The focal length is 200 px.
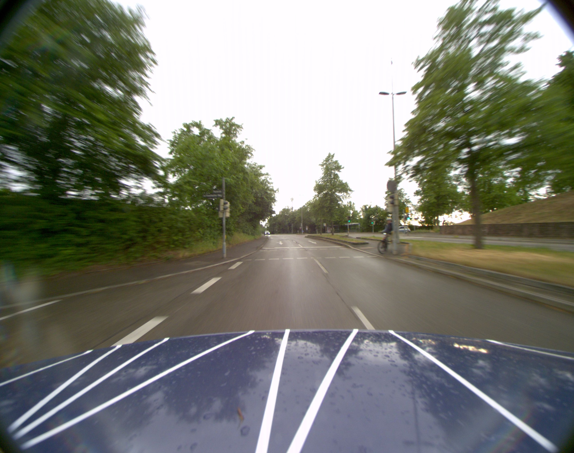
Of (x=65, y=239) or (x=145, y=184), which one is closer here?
(x=65, y=239)

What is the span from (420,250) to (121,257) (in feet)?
44.0

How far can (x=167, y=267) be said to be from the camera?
8694 millimetres

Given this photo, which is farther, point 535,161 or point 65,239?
point 65,239

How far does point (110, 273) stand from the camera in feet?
23.3

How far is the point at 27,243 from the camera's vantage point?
612 cm

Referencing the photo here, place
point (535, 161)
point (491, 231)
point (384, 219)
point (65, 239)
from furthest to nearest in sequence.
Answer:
point (384, 219) > point (491, 231) > point (65, 239) > point (535, 161)

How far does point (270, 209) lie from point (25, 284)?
1038 inches

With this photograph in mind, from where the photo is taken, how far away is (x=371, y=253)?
12.2m

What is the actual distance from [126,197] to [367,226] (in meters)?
56.7

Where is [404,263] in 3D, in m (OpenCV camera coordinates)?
(4.80, 1.42, 8.33)

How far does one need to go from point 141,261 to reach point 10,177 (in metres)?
5.32

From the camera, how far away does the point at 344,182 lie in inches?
1052

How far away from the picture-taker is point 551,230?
15636 mm

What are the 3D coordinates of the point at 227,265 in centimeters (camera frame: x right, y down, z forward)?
(-282, 171, 939)

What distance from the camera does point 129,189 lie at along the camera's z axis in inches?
317

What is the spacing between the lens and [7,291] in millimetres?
5367

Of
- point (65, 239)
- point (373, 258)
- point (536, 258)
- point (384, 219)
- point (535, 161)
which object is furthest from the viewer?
point (384, 219)

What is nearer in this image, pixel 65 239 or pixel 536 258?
pixel 65 239

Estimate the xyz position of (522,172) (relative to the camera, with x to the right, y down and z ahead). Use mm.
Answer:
(6788, -1623, 5824)

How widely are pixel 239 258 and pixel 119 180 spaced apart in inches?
243

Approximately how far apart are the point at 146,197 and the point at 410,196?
169 feet

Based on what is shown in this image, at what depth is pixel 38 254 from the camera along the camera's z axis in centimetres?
601
